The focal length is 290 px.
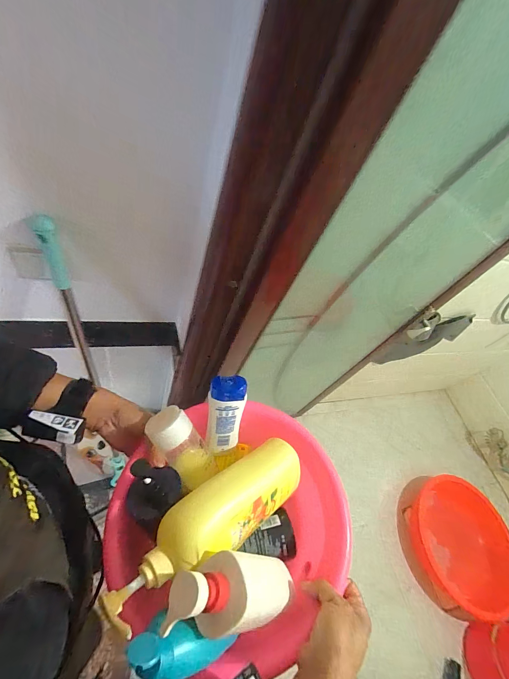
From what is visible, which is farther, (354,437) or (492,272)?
(354,437)

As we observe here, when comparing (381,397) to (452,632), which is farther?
(381,397)

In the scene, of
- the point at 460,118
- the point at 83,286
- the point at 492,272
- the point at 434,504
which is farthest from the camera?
the point at 434,504

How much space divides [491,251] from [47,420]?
3.171 ft

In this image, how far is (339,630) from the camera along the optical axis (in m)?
0.312

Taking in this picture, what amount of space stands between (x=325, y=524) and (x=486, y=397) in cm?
192.0

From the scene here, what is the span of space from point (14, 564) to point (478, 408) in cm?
231.2

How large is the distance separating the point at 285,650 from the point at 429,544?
62.02 inches

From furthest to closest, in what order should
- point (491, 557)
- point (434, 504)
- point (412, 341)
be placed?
point (434, 504) → point (491, 557) → point (412, 341)

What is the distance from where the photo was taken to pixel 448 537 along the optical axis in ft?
4.796

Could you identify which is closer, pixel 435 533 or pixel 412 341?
pixel 412 341

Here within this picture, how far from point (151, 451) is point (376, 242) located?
50.8 cm

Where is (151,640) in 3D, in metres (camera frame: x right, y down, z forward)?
(-0.093, 0.272, 0.266)

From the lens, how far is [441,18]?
1.025ft

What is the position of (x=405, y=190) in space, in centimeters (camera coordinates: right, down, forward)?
(23.2, -22.9, 45.1)

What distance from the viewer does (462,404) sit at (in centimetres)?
192.5

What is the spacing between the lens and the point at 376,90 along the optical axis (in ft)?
1.227

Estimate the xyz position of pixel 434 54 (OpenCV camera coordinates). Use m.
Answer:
(0.173, -0.274, 0.282)

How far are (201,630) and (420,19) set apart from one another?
2.165ft

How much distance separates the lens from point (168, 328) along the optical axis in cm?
82.2

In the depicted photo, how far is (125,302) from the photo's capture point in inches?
28.36

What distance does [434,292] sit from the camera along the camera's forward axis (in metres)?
0.853

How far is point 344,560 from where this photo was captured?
0.417 m
